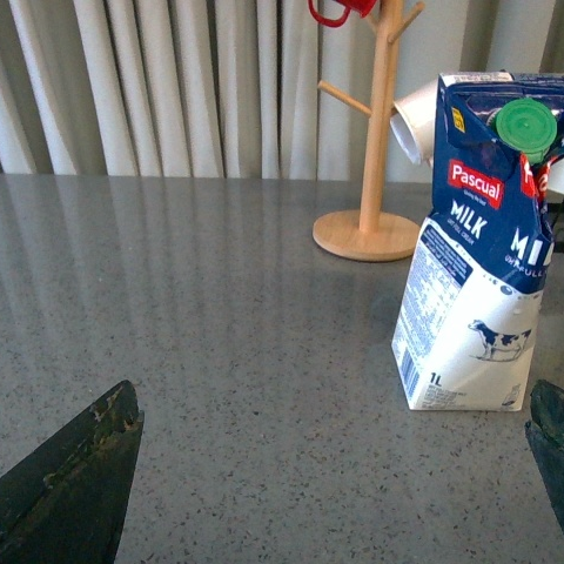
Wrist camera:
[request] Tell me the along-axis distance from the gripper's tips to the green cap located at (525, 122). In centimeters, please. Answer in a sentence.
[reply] The fingertips would come level with the green cap located at (525, 122) after a forward move of 16.1cm.
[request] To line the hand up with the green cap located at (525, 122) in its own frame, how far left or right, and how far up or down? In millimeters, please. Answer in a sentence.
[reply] In the gripper's frame, pointing the fingers straight at the green cap located at (525, 122) calls for a shift of 110mm to the right and 26mm up.
